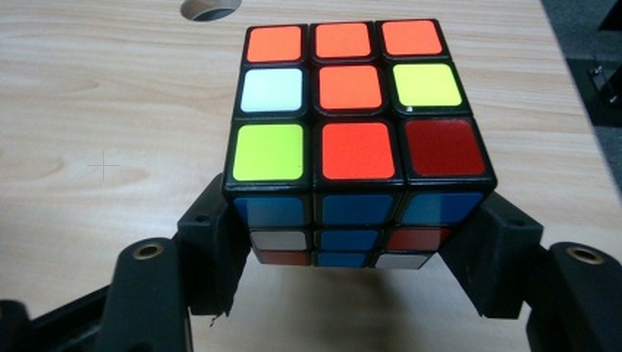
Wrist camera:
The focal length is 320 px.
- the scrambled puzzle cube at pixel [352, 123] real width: 2.1in
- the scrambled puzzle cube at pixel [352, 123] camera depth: 2.7in
